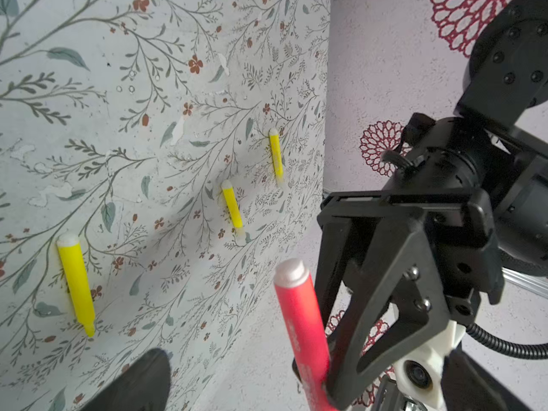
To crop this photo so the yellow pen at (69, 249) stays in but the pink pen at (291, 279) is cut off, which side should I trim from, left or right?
Right.
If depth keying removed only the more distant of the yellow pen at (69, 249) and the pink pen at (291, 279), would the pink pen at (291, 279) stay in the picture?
Yes.
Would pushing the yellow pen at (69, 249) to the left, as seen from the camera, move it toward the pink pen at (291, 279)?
No.
